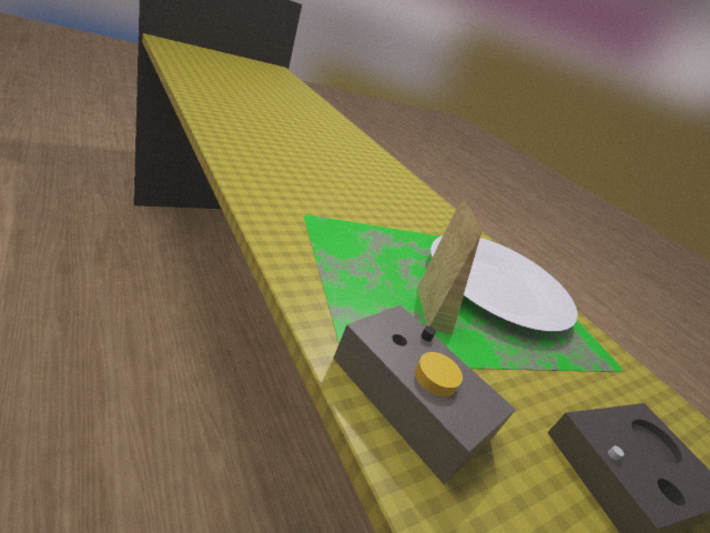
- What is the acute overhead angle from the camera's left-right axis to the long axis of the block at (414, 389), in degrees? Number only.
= 48
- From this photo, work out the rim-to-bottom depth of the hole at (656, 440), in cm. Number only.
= 1.0
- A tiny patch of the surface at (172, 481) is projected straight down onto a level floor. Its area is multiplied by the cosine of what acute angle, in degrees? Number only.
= 0
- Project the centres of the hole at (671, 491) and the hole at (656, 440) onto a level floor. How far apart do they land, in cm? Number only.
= 6.5
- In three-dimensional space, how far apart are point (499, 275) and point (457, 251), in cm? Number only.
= 25.2
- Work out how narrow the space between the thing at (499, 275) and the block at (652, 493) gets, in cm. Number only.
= 13.1
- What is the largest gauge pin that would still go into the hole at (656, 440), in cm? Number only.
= 5.3
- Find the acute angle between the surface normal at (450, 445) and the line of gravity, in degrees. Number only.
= 90
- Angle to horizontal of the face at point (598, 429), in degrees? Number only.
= 0
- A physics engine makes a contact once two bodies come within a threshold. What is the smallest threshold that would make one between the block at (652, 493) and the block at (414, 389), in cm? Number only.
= 8.2
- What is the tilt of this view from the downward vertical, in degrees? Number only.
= 59
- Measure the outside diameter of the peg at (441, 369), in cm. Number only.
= 4.3
